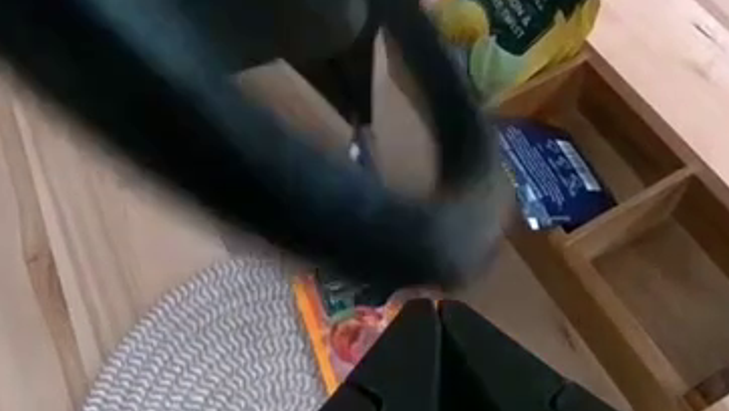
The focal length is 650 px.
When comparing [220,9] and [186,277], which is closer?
[220,9]

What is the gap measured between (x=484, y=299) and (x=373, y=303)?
0.055 m

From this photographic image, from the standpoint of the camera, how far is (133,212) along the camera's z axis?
14.55 inches

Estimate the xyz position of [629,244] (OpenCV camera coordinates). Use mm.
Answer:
(128, 19, 312)

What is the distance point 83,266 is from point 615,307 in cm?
27.2

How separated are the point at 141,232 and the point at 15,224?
0.259ft

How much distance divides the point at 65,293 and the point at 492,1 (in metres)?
0.270

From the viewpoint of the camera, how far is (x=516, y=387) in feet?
0.236

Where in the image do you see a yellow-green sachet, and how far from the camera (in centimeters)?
(516, 1), 32.0 centimeters

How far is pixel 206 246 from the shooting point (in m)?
0.353

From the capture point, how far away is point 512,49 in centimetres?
31.6

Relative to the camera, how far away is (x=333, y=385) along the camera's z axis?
29.5 centimetres

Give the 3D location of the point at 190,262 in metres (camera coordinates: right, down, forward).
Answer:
(-0.092, 0.031, 0.350)

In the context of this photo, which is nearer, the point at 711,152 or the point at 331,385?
the point at 331,385

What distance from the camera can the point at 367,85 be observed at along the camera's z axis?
9.62 inches

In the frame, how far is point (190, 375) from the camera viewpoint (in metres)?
0.313

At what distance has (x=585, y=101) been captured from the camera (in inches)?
13.37

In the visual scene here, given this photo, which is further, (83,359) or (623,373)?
(83,359)
